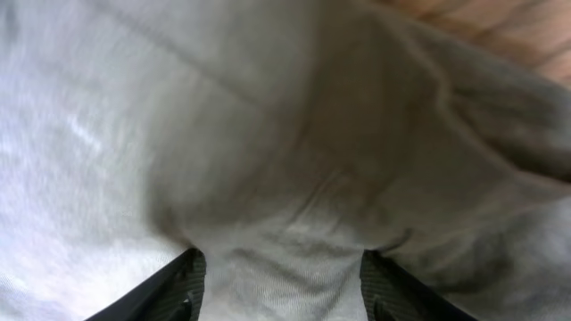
Query: In the gripper's frame of reference, is the grey cloth at 278,132 up or down from the jaws' axis, and how much?
Result: Up by 4 centimetres.
